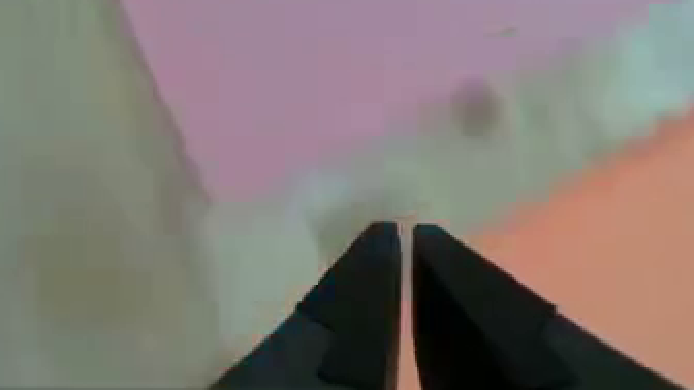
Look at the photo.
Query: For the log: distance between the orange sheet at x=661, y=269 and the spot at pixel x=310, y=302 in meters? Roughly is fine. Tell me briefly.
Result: 0.27 m
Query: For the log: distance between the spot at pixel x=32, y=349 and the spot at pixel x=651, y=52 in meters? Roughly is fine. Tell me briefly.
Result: 0.27 m
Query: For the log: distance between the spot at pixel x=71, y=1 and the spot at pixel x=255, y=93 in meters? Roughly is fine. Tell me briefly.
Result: 0.06 m
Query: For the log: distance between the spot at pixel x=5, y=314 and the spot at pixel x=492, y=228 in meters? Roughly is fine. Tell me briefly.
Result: 0.16 m
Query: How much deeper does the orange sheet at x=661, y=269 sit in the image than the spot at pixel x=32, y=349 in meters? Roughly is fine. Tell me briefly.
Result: Approximately 0.12 m.
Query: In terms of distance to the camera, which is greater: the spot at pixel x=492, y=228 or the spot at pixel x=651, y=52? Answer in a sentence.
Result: The spot at pixel x=651, y=52 is the farther one.
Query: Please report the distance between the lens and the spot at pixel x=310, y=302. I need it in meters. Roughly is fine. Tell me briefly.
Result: About 0.08 m.
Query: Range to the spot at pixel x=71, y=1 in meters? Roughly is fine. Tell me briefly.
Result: 0.18 m or so.
